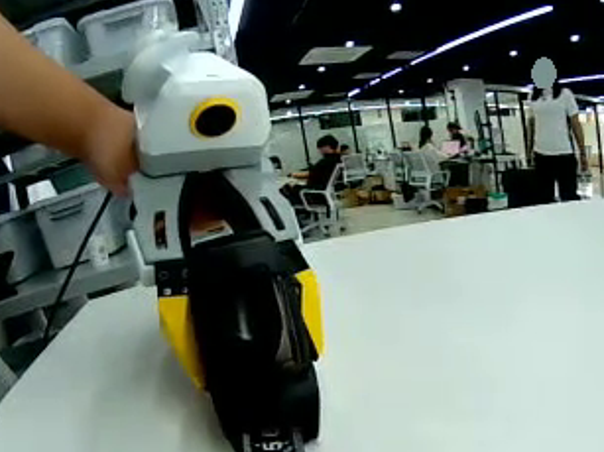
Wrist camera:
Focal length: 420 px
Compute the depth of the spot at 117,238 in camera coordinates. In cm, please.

The spot at 117,238 sits about 122.1 cm away.

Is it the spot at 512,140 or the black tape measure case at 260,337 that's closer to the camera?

The black tape measure case at 260,337 is closest.

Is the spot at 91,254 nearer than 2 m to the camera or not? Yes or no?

Yes

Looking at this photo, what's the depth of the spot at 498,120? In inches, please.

209.2 in from the camera.

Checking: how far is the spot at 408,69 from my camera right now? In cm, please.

I'd say 602.6 cm.

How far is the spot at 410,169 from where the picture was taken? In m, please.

Roughly 5.363 m.

